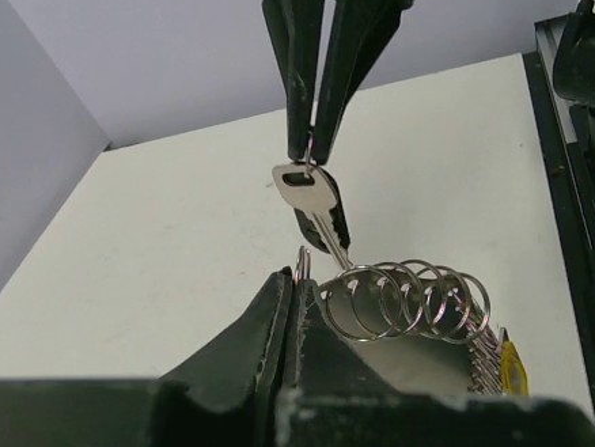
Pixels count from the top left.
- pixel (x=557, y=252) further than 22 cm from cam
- Yes
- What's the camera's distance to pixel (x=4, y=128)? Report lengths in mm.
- About 792 mm
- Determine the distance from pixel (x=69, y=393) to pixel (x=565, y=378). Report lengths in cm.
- About 39.9 cm
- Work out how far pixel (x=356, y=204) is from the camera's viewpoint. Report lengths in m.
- About 0.585 m
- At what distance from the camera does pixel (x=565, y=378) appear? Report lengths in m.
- About 0.364 m
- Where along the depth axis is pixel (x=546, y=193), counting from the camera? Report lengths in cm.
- About 49.3 cm
